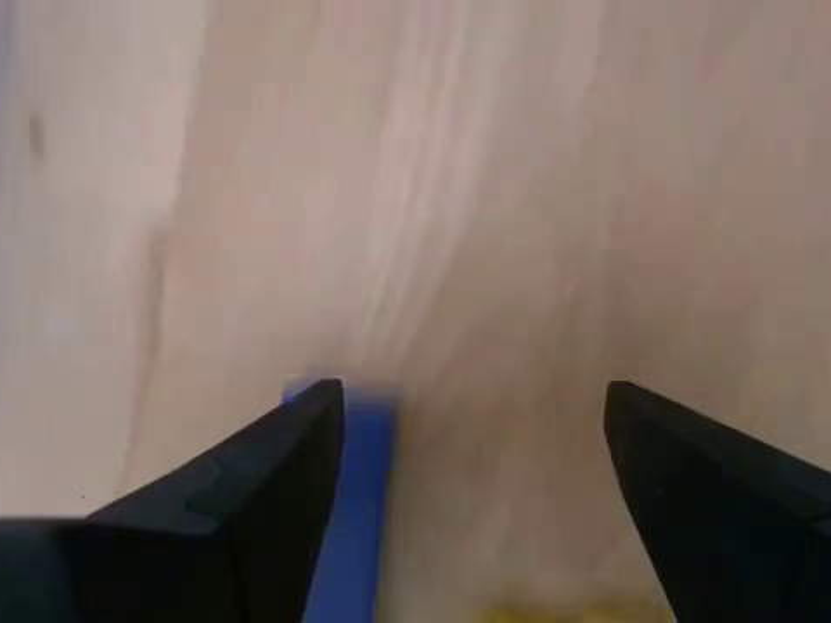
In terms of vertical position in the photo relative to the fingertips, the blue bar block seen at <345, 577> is further down.
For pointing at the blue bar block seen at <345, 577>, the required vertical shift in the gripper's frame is down.
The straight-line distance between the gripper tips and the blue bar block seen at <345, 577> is 5.9 centimetres.
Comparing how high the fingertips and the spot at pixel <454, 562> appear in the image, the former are higher.
